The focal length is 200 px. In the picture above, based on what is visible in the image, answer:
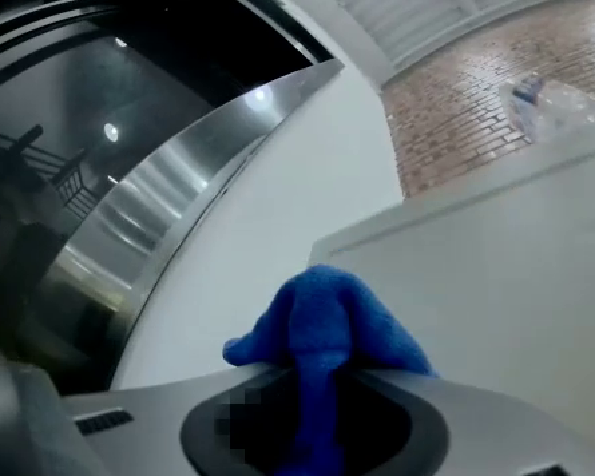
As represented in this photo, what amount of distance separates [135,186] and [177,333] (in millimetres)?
120

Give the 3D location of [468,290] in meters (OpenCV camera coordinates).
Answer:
(0.085, 0.025, 0.078)

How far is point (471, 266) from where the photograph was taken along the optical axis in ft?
0.273

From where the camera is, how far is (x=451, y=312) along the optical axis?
79mm

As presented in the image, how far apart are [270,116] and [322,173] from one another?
13.2 cm

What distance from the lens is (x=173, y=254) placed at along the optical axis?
14.5cm

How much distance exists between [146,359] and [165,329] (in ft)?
0.082

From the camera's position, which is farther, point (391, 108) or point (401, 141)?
point (391, 108)

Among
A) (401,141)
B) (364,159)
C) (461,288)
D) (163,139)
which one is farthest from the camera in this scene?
(401,141)

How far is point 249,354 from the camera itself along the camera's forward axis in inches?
3.98

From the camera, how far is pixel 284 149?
12.16 inches

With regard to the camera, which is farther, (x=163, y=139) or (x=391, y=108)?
(x=391, y=108)

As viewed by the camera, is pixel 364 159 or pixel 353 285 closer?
pixel 353 285

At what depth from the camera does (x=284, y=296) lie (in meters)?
0.099

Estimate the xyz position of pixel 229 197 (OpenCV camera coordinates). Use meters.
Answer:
(-0.071, -0.043, 0.208)

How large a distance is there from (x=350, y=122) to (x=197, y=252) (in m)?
0.690

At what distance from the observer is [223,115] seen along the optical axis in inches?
9.25

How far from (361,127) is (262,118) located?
58.7 cm

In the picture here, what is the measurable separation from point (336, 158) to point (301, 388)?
0.438 meters

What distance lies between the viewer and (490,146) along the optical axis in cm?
54.5

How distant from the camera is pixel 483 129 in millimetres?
610

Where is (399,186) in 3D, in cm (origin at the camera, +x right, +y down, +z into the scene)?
(43.7, -23.3, 80.9)

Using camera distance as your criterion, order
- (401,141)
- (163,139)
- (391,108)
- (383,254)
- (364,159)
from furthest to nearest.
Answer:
1. (391,108)
2. (401,141)
3. (364,159)
4. (163,139)
5. (383,254)
